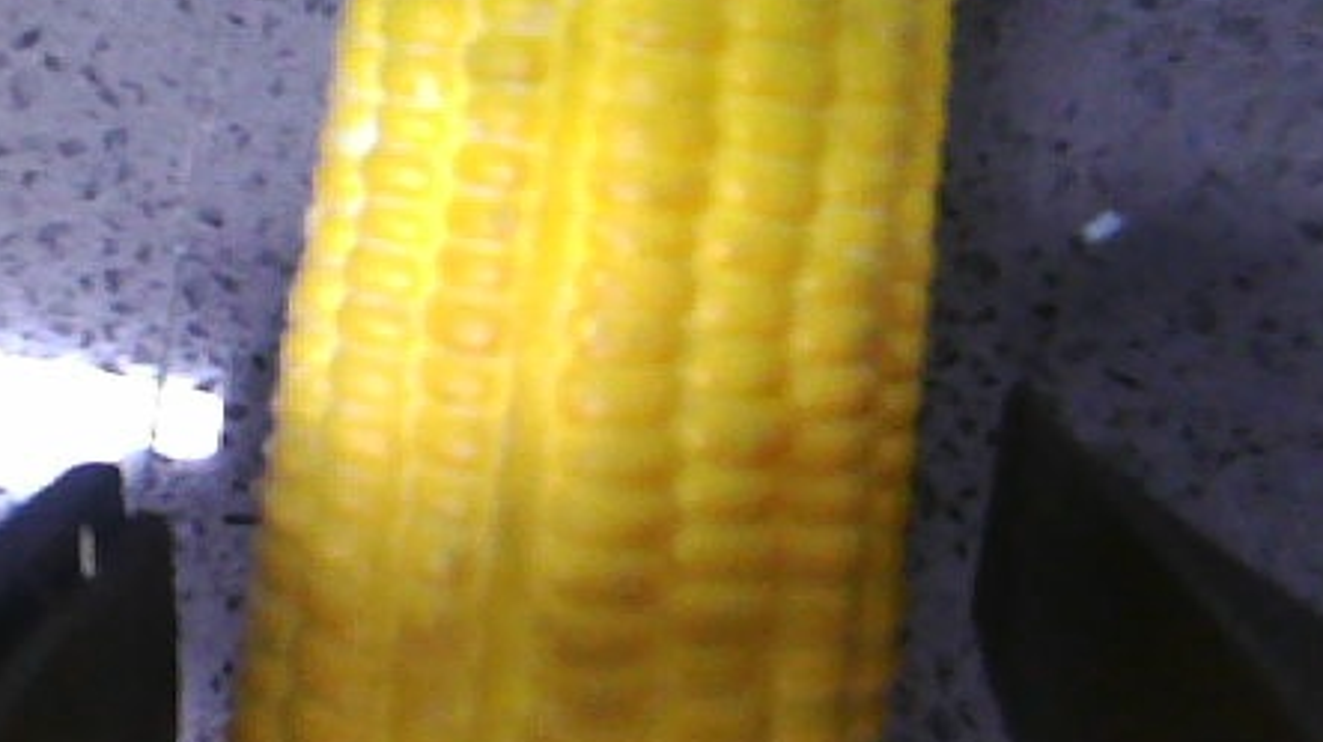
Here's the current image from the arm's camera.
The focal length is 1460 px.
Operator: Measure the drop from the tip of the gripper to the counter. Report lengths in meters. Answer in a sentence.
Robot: The drop is 0.029m.
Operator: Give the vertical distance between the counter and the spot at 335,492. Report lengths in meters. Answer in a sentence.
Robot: Its height is 0.046m.
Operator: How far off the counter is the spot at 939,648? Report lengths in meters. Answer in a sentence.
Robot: It's 0.000m up.
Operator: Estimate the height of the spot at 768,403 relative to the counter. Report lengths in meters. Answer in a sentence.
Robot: It's 0.047m up.
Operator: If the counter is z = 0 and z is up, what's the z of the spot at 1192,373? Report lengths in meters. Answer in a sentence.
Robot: Its height is 0.000m.
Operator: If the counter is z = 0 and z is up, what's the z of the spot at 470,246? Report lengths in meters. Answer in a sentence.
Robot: Its height is 0.048m.
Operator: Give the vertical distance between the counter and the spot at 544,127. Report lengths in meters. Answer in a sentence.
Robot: It's 0.048m up.
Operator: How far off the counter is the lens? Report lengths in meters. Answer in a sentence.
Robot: It's 0.146m up.
